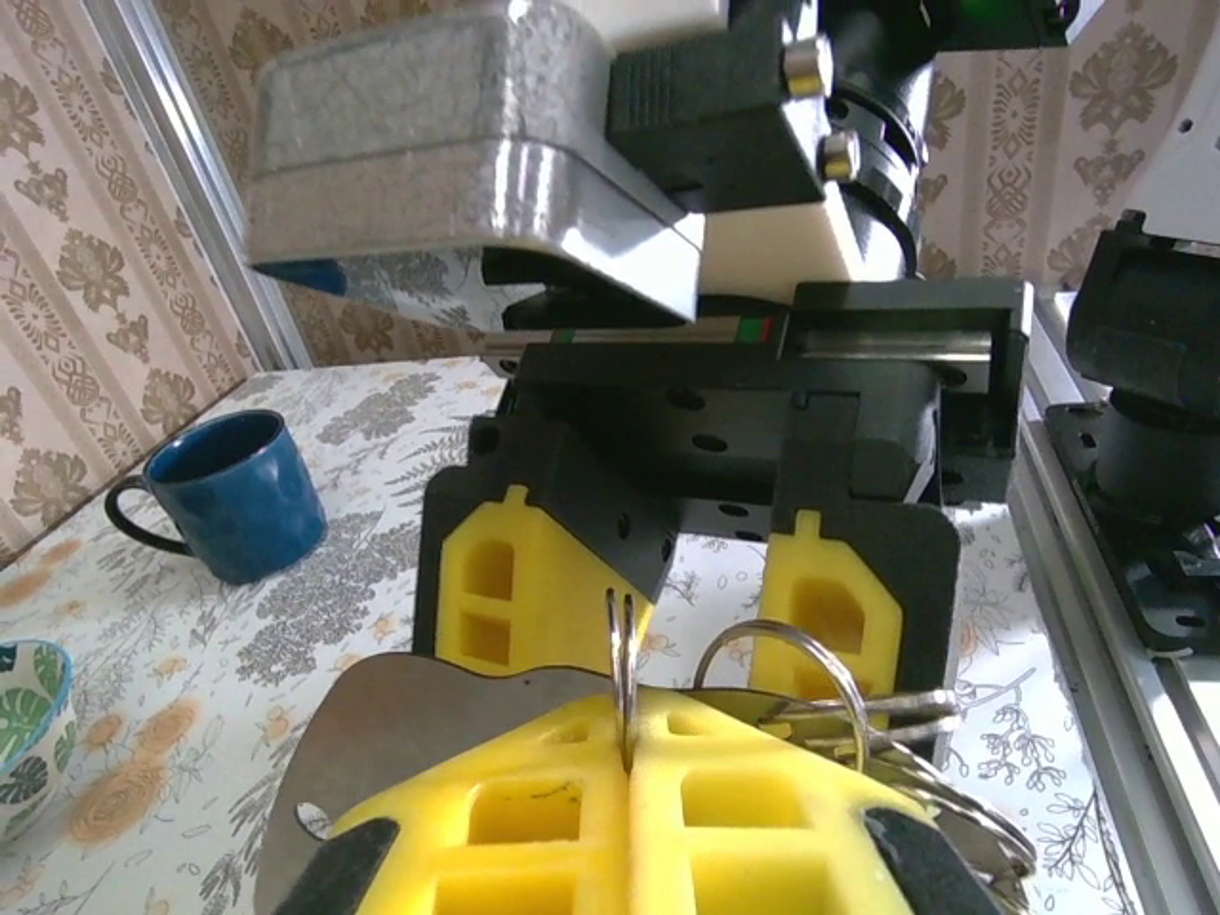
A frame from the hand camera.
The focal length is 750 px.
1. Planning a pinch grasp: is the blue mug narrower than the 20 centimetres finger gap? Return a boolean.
true
